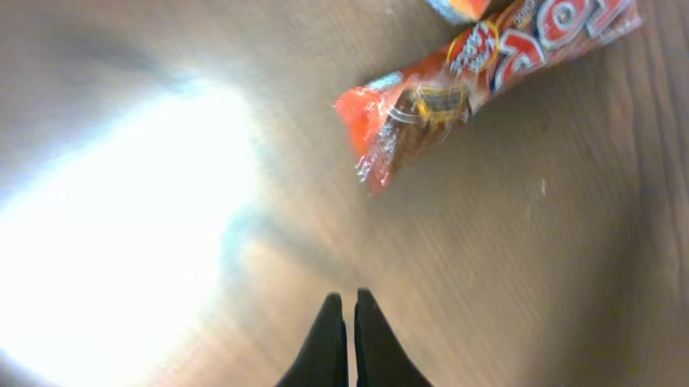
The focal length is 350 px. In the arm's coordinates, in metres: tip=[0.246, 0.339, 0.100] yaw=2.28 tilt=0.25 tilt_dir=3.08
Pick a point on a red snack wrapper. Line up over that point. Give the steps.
Red snack wrapper: at (486, 65)
Going straight down, the gripper lands at: (309, 207)
Offset right in the image ≈ 0.086 m
Offset up in the image ≈ 0.075 m
Image right, in the arm's axes = (cos(yaw), sin(yaw)) = (cos(2.28), sin(2.28)) = (-0.651, 0.759)
Image up, in the arm's axes = (-sin(yaw), cos(yaw)) = (-0.759, -0.651)
Move = offset right × image right + offset up × image up = 0.086 × (-0.651, 0.759) + 0.075 × (-0.759, -0.651) = (-0.113, 0.016) m
Goal = tip + move = (0.246, 0.339) + (-0.113, 0.016) = (0.133, 0.355) m
Length of the move = √((-0.113)² + 0.016²) = 0.114 m
Lined up before the move (within 0.02 m)? 0.114 ≥ 0.02, so no
